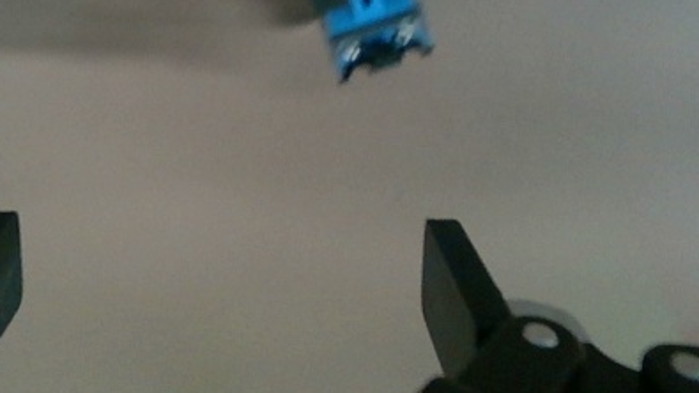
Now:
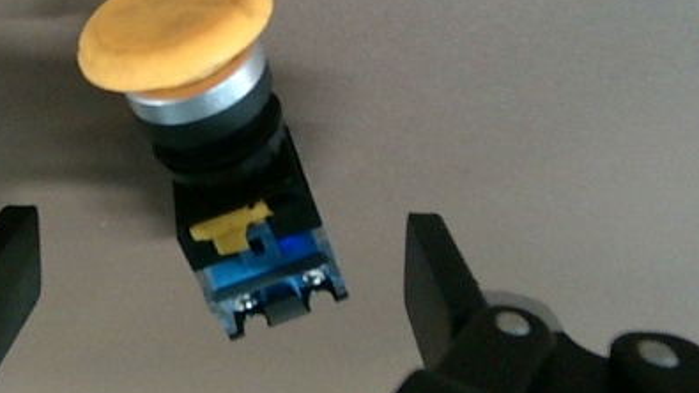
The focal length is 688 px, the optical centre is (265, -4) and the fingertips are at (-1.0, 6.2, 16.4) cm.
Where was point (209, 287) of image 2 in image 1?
[327, 33]
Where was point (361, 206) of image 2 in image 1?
[439, 9]
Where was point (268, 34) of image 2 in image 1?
out of view
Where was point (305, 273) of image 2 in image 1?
[400, 30]
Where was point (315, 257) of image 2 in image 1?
[409, 13]
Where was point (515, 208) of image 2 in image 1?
[567, 24]
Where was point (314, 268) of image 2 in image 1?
[407, 24]
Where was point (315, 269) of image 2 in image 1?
[408, 27]
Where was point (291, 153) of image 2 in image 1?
out of view
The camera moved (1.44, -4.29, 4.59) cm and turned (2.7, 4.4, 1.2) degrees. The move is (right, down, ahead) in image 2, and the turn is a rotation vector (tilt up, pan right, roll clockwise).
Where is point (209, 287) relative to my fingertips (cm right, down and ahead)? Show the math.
In image 1: (327, 33)
Lens distortion: small
With the camera's turn undone = (327, 33) rotated by (-2.7, -4.4, -1.2) degrees = (275, 65)
Shift in y = 65 - 287 = -222 px
Pixels from centre = 65 - (-4) = 69 px
Depth = (focal length * move down - pixels from centre * move ahead) / shift = (688 * (-4.29) - 69 * 4.59) / (-222) = (-2951.52 - 316.71) / (-222) = -3268.23 / (-222) = 14.7 cm
Right of the camera = (x - centre x) * depth / focal length = (209 - 265) * 14.7 / 688 = -1.2 cm
Down from the camera = (y - centre y) * depth / focal length = (287 - (-4)) * 14.7 / 688 = 6.2 cm
Offset = (right, down, depth) - fingertips = (-1.2, 6.2, 14.7) - (-1.0, 6.2, 16.4) = (-0.2, 0.0, -1.7) cm
Between the fingers? yes
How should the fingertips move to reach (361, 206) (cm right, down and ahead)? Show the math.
In image 1: (439, 9)
Lens distortion: small
With the camera's turn undone = (439, 9) rotated by (-2.7, -4.4, -1.2) degrees = (385, 38)
Shift in y = 38 - 206 = -168 px
Pixels from centre = 38 - (-4) = 42 px
Depth = (focal length * move down - pixels from centre * move ahead) / shift = (688 * (-4.29) - 42 * 4.59) / (-168) = (-2951.52 - 192.78) / (-168) = -3144.3 / (-168) = 18.7 cm
Right of the camera = (x - centre x) * depth / focal length = (361 - 265) * 18.7 / 688 = 2.6 cm
Down from the camera = (y - centre y) * depth / focal length = (206 - (-4)) * 18.7 / 688 = 5.7 cm
Offset = (right, down, depth) - fingertips = (2.6, 5.7, 18.7) - (-1.0, 6.2, 16.4) = (3.6, -0.5, 2.3) cm
Between the fingers? no
